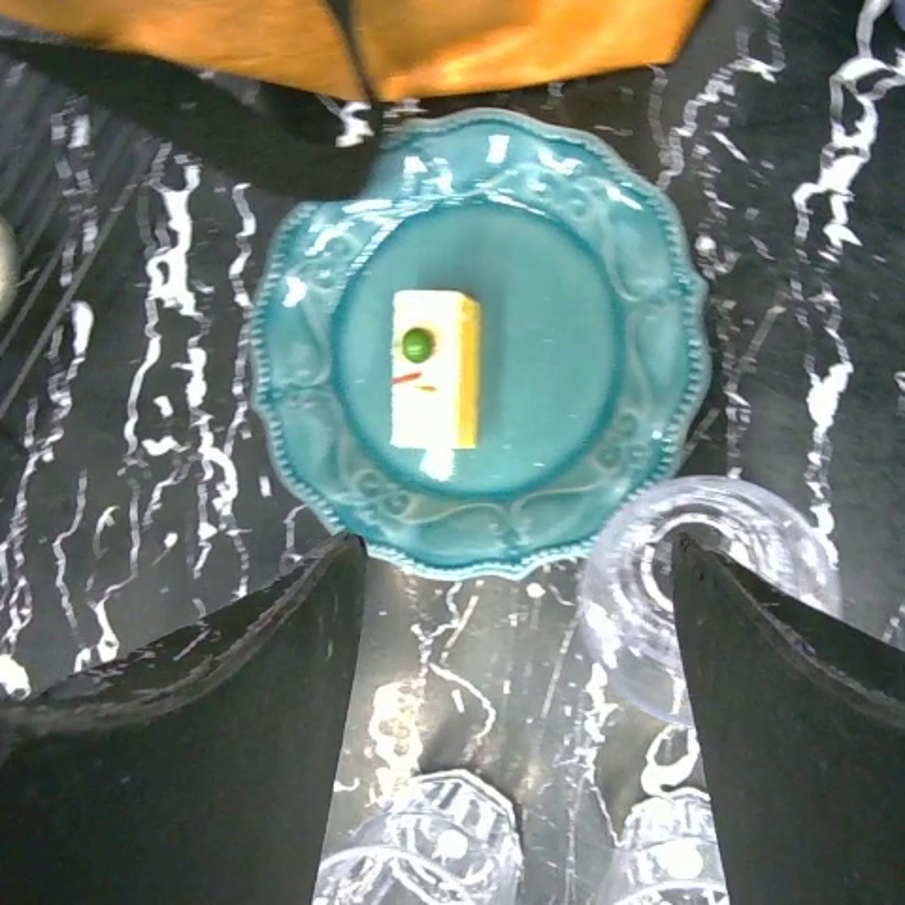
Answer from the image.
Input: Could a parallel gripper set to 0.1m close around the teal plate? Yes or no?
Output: no
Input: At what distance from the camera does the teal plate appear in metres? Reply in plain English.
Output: Relative to the camera, the teal plate sits at a depth of 0.331m.
